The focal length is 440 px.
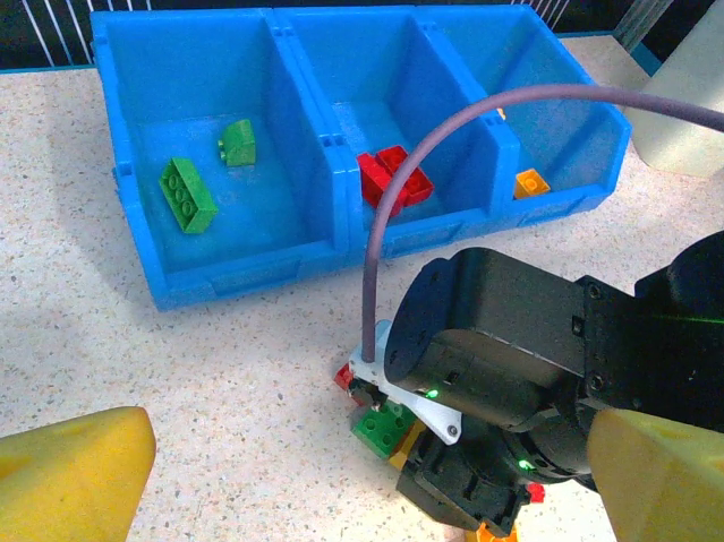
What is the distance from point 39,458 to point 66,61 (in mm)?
563

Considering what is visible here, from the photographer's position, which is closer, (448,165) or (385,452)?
(385,452)

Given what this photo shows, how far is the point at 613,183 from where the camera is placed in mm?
457

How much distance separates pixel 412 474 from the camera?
10.51 inches

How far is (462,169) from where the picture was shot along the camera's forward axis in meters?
0.428

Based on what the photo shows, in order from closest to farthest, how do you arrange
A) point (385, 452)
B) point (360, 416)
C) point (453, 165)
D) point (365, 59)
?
1. point (385, 452)
2. point (360, 416)
3. point (453, 165)
4. point (365, 59)

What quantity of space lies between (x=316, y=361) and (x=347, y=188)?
0.144 meters

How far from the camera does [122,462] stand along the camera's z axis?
8.3 cm

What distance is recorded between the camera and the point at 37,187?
15.42 inches

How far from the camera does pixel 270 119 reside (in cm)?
45.6

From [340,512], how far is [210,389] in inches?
5.22

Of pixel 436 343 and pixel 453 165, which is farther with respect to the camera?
pixel 453 165

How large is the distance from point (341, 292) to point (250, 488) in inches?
6.85

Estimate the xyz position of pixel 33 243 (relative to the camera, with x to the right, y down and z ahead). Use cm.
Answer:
(-27.5, -2.3, 36.6)

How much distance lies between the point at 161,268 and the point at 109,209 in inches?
5.38

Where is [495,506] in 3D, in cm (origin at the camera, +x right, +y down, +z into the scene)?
(7.6, 13.3, 24.7)

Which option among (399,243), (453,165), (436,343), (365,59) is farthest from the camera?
(365,59)

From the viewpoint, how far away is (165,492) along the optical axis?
0.984 ft

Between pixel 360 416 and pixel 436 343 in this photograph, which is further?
pixel 360 416

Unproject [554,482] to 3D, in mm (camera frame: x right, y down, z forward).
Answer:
(97, 106, 220)

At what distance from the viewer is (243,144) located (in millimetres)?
423

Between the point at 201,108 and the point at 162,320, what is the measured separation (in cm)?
23.0

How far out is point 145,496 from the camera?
296mm
